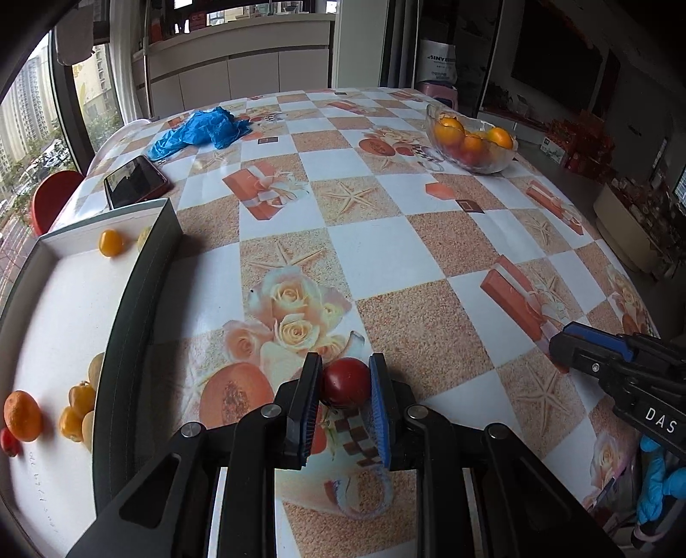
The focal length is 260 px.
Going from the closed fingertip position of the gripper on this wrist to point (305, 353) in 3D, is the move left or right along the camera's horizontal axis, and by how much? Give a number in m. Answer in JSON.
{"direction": "left", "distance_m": 0.021}

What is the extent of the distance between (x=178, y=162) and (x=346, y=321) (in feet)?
1.00

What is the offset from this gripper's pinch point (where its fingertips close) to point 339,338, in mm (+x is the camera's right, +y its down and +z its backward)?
(-3, -11, -9)

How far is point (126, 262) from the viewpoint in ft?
0.52

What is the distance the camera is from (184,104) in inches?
39.64

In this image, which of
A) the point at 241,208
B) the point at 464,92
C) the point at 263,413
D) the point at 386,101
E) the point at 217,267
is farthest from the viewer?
the point at 464,92

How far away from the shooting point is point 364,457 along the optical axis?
10.4 cm

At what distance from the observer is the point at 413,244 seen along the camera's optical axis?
0.603ft

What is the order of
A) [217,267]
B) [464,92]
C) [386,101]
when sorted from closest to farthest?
[217,267]
[386,101]
[464,92]

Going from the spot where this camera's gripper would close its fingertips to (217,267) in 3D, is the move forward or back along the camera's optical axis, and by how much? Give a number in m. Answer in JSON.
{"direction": "forward", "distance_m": 0.031}

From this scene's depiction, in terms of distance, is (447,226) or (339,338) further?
(447,226)

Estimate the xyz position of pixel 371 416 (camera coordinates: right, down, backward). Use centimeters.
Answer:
(1.2, 5.8, -11.6)

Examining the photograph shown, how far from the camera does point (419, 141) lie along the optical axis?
30.7cm

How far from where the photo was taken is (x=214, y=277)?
0.16 m

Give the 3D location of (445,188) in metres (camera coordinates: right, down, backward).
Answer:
(0.099, -0.105, -0.236)

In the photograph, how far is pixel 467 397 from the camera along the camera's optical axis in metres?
0.12

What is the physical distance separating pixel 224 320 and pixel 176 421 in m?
0.06

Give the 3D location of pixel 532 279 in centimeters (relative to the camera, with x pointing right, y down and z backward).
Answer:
(15.0, -1.2, -17.5)

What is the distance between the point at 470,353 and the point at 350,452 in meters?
0.08

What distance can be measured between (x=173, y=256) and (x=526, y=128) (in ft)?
10.27

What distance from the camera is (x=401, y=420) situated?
7.6 centimetres

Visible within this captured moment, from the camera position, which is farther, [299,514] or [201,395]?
[201,395]

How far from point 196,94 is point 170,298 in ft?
5.22

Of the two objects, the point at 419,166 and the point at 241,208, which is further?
the point at 419,166

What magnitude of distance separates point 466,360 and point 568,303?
0.13 m

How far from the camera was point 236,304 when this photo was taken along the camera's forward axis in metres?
0.15

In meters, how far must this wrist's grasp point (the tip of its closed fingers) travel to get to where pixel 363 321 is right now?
0.03
